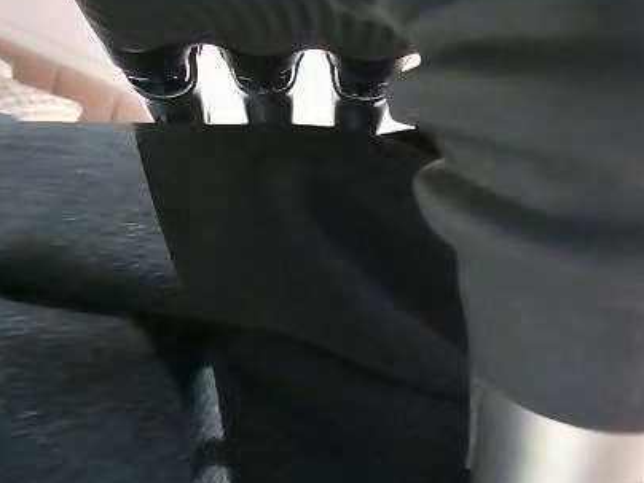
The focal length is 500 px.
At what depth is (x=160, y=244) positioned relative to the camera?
8.6cm

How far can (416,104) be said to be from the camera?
5.9 cm

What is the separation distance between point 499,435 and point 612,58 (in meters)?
0.04

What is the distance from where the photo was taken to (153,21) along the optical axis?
0.08m

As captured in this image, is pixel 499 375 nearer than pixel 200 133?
Yes

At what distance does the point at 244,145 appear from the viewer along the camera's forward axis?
0.10 m

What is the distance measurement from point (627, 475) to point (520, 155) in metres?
0.04

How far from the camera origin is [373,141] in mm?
108

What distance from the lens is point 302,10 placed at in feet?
0.24

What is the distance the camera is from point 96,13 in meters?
0.08

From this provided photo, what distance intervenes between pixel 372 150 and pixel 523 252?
0.198ft

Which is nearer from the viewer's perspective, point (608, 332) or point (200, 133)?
point (608, 332)

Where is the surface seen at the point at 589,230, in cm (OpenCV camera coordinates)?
(2.5, -0.1, 4.8)

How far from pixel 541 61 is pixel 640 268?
21mm

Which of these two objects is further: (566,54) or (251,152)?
(251,152)

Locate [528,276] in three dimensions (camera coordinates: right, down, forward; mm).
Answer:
(21, 4, 51)

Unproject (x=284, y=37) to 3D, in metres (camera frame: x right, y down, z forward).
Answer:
(-0.006, -0.031, 0.082)

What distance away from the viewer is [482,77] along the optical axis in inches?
2.03

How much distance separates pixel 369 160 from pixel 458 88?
0.170 ft

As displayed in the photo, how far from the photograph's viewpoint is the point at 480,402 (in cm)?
6.3

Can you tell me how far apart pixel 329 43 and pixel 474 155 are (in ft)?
0.12
